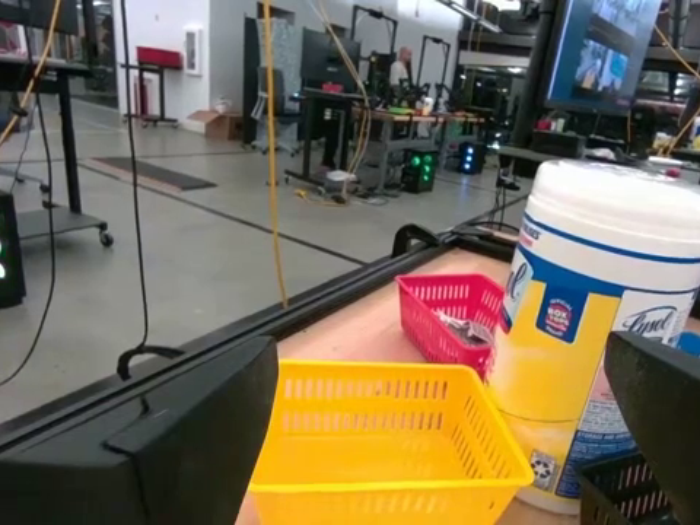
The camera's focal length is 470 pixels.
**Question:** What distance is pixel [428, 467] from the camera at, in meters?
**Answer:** 0.312 m

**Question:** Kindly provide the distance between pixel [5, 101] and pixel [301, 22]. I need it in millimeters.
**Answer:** 2614 mm

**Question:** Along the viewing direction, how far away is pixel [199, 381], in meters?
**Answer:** 0.081 m

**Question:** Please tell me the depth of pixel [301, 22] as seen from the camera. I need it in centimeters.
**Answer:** 422.7 cm

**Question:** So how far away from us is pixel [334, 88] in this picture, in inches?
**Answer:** 148.0 in

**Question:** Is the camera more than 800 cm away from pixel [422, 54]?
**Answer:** nope

